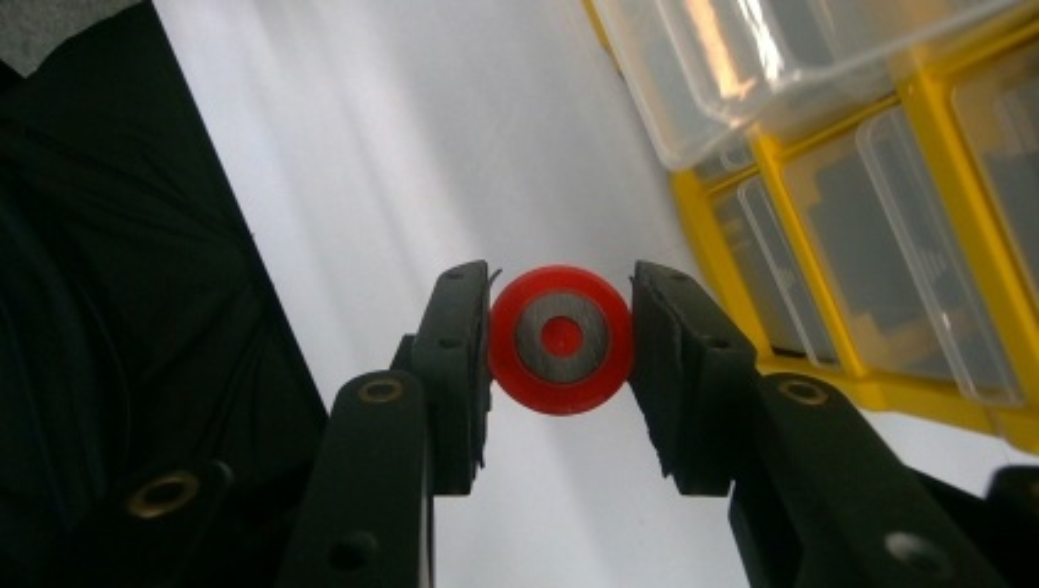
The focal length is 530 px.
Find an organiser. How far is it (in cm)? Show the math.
Location: (861, 184)
Edges: (838, 135), (941, 379)
Span in the image = sqrt((941 - 838)**2 + (379 - 135)**2) = 265 px
Actual span ~ 11.5 cm
Depth = focal length * actual span / span in the image = 530 * 11.5 / 265 = 23.0 cm
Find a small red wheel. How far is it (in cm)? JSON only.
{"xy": [559, 358], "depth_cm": 9.0}
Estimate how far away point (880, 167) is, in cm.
20.6
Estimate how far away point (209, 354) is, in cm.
41.7
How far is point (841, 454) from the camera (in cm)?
5.9
